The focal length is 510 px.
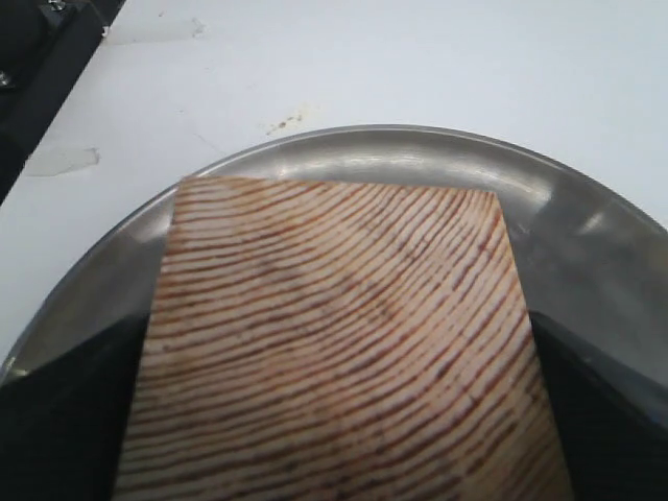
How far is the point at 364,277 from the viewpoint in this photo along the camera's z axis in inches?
3.86

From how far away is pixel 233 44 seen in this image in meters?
0.33

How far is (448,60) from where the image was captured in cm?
29.2

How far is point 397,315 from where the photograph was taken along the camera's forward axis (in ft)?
0.31

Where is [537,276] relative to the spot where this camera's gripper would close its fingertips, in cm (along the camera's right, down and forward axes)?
(7.7, -1.6, 8.0)

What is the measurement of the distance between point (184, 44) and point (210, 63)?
29 mm

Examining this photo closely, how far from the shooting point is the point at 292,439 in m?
0.06

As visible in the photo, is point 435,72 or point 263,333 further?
point 435,72

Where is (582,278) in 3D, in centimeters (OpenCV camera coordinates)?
(9.4, 1.8, 19.6)

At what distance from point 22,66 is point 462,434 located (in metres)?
0.33

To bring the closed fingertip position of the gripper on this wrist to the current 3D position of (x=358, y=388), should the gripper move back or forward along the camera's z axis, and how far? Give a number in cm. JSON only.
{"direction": "back", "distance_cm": 3.5}

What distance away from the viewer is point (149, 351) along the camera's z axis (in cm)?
8.8

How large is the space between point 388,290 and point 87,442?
2.18 inches

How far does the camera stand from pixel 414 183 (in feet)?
0.76

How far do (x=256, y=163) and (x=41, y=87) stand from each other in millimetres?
150

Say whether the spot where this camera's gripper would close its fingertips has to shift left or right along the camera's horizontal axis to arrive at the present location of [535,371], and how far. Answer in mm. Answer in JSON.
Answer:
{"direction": "right", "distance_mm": 34}

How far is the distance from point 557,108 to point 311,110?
0.415ft

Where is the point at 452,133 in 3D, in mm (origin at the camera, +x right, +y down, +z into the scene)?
(54, -44, 233)

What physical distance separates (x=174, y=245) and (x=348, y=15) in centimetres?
27.4

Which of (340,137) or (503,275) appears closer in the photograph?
(503,275)

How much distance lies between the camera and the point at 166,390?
85mm

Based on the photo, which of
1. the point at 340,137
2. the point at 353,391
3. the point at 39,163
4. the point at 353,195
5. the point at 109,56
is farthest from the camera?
the point at 109,56

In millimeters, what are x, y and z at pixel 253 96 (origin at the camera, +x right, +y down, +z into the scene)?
(-46, -76, 295)

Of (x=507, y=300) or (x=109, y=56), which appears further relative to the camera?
(x=109, y=56)

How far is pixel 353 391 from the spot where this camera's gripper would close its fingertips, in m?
0.04

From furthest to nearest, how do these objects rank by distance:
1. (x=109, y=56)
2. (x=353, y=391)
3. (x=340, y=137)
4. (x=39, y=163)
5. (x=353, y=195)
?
1. (x=109, y=56)
2. (x=39, y=163)
3. (x=340, y=137)
4. (x=353, y=195)
5. (x=353, y=391)

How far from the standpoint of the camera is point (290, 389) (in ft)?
0.28
